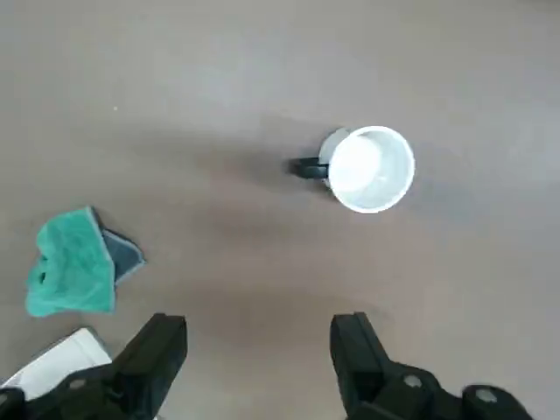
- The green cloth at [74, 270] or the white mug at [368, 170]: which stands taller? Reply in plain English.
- It's the white mug.
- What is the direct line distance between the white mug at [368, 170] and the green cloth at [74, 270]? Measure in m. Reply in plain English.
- Somewhere around 0.392 m.
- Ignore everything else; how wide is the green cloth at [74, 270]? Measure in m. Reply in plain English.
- 0.090 m, roughly.
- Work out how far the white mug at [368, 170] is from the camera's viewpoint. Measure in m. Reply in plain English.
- 0.442 m.
